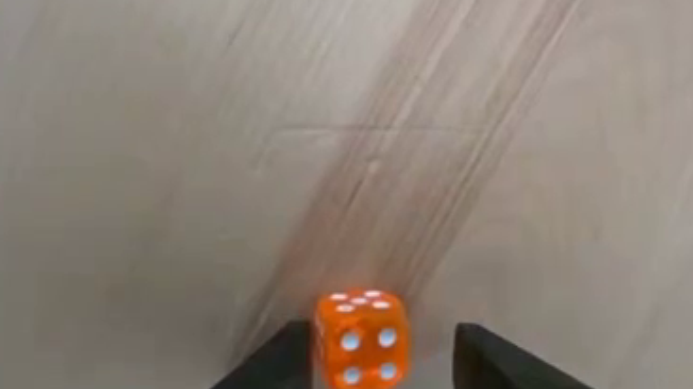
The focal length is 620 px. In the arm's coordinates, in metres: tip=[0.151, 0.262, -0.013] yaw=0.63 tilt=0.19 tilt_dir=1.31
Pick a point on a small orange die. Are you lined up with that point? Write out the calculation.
Small orange die: pixel (359, 321)
Spot straight below the gripper: (393, 350)
Offset right in the picture ≈ -0.008 m
Offset up in the picture ≈ 0.009 m
Picture right, in the arm's axes = (cos(yaw), sin(yaw)) = (cos(0.63), sin(0.63)) = (0.808, 0.589)
Picture up, in the arm's axes = (-sin(yaw), cos(yaw)) = (-0.589, 0.808)
Move = offset right × picture right + offset up × picture up = -0.008 × (0.808, 0.589) + 0.009 × (-0.589, 0.808) = (-0.012, 0.003) m
New position = tip + move = (0.151, 0.262) + (-0.012, 0.003) = (0.139, 0.265) m
Distance to move = √((-0.012)² + 0.003²) = 0.012 m
Lined up (within 0.02 m)? 0.012 < 0.02, so yes
